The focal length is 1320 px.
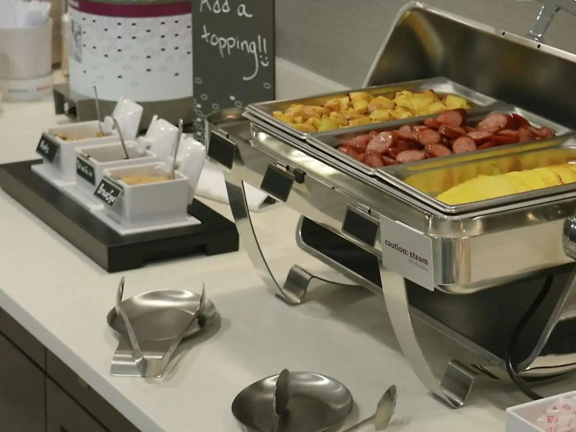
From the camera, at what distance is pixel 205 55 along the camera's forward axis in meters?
2.27

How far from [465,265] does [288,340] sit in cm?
37

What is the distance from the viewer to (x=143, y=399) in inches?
56.5

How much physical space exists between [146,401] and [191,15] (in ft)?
3.35

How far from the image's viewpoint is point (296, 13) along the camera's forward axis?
2.36 metres

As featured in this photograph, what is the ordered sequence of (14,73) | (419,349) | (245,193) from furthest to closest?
(14,73) > (245,193) > (419,349)

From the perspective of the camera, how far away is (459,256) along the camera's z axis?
1.28m

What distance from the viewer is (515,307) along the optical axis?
1.46m

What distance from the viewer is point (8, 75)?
2.56 metres

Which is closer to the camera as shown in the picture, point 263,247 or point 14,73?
point 263,247

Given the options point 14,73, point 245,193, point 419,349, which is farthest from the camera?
point 14,73

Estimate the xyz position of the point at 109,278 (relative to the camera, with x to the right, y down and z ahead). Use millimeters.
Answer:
(-236, 83, 1767)

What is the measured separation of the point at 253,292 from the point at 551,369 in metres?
0.47

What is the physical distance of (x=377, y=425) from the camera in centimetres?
136

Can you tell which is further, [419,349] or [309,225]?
[309,225]

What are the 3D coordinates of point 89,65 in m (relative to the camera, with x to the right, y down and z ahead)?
(-0.34, -0.26, 2.31)

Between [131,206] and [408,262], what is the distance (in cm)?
63

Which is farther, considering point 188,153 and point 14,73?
point 14,73

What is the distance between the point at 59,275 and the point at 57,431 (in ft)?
0.69

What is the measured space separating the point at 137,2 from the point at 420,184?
3.22ft

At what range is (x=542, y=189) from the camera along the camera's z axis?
53.1 inches

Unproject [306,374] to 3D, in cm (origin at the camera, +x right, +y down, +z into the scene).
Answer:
(2, 17, 143)

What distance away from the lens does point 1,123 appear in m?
2.43
